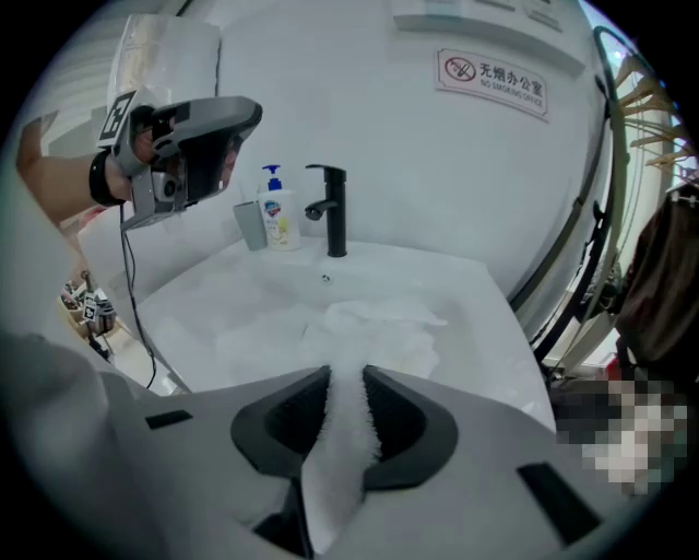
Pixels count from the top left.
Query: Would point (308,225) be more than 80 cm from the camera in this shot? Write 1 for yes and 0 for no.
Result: 0
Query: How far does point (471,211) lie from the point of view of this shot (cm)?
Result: 30.0 cm.
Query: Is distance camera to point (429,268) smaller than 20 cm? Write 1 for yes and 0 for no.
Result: 0
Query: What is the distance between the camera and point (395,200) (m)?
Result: 0.351 m.
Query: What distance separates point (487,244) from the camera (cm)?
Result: 31.7 cm.
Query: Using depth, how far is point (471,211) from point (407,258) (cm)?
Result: 18.2 cm.
